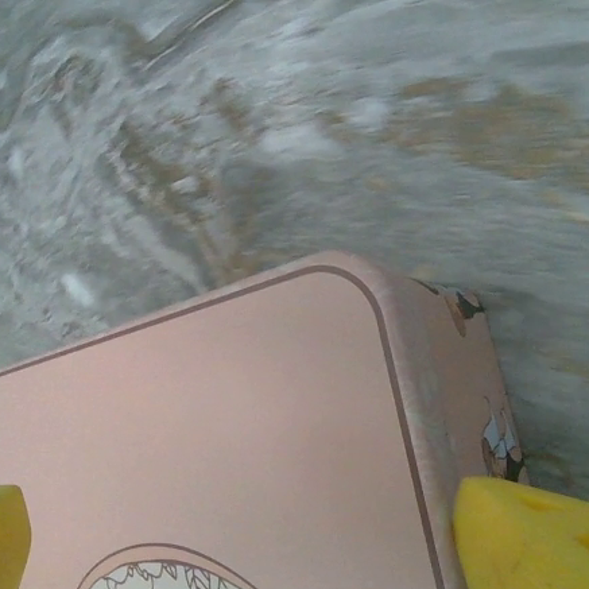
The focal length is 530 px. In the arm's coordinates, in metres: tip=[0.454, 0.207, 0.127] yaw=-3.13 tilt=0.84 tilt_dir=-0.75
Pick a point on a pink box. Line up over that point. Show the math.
Pink box: pixel (252, 452)
Where the gripper would land: (310, 481)
Gap right in the picture ≈ -0.015 m
Gap up in the picture ≈ 0.005 m
Picture right, in the arm's axes = (cos(yaw), sin(yaw)) = (cos(-3.13), sin(-3.13)) = (-1.000, -0.012)
Picture up, in the arm's axes = (-sin(yaw), cos(yaw)) = (0.012, -1.000)
Move = gap right × picture right + gap up × picture up = -0.015 × (-1.000, -0.012) + 0.005 × (0.012, -1.000) = (0.015, -0.005) m
New position = tip + move = (0.454, 0.207) + (0.015, -0.005) = (0.469, 0.202) m
Distance to move = √(0.015² + (-0.005)²) = 0.016 m
Lined up before moving (within 0.02 m)? 0.016 < 0.02, so yes
